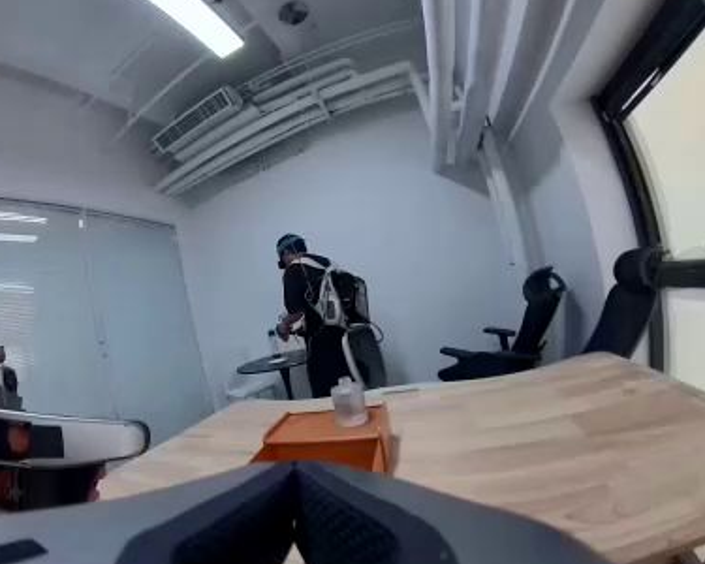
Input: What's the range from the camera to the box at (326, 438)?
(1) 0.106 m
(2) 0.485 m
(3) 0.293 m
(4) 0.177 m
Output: (2) 0.485 m
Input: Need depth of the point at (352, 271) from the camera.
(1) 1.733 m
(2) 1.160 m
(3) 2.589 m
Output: (3) 2.589 m
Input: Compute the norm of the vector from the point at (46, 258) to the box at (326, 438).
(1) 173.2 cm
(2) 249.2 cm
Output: (2) 249.2 cm
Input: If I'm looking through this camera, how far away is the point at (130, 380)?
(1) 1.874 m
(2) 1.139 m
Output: (1) 1.874 m
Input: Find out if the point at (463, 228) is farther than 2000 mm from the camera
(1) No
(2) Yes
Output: (2) Yes
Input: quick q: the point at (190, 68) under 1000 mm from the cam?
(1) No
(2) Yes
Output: (1) No
